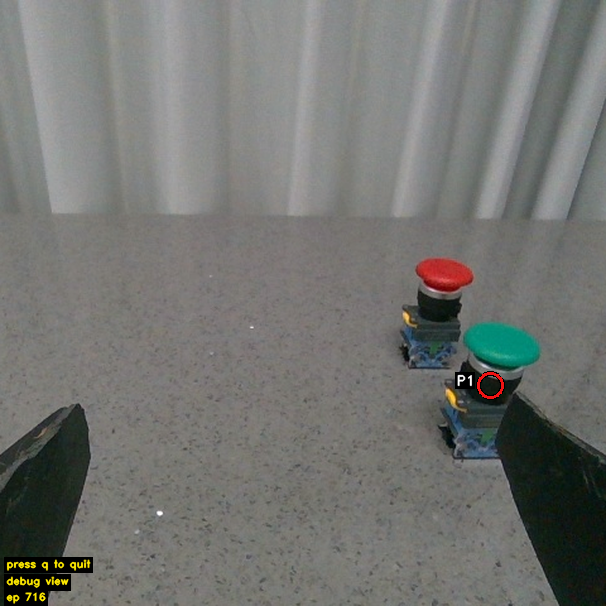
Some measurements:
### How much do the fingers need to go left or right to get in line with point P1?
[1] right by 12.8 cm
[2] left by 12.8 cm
[1] right by 12.8 cm

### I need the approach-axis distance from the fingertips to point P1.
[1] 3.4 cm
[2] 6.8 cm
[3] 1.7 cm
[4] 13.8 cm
[4] 13.8 cm

